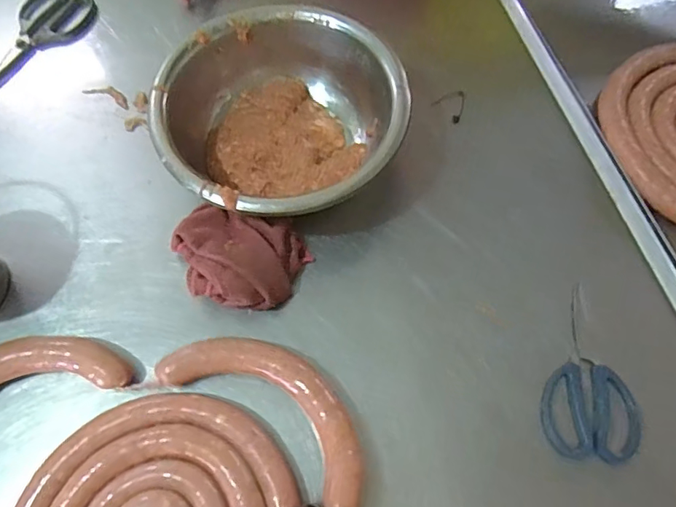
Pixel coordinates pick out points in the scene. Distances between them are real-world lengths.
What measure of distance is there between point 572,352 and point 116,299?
52.2 cm

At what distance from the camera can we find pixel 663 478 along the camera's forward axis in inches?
20.66

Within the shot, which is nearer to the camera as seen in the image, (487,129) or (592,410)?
(592,410)

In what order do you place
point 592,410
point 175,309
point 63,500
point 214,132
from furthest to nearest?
1. point 214,132
2. point 175,309
3. point 592,410
4. point 63,500

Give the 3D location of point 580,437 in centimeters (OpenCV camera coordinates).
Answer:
(25.2, 19.1, 52.8)

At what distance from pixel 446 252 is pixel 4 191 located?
1.842 feet

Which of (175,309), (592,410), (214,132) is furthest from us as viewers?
(214,132)

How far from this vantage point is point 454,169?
65.1cm

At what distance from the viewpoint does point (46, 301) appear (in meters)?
0.596

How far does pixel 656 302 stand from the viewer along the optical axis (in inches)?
22.66

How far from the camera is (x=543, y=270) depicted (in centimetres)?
60.2

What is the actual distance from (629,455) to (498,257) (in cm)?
24.6

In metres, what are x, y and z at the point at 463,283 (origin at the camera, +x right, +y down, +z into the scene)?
(0.149, 0.035, 0.603)

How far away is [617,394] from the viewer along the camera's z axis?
541 millimetres

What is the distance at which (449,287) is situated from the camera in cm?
60.0

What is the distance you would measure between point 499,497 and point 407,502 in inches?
3.62

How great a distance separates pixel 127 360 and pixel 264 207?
219mm

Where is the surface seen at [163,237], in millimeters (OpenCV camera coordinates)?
(-213, -19, 621)

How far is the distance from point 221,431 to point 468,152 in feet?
1.471

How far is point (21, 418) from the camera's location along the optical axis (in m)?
0.546

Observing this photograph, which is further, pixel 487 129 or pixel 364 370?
pixel 487 129

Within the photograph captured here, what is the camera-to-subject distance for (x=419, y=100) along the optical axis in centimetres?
70.0

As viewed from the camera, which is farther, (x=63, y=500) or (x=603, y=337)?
(x=603, y=337)
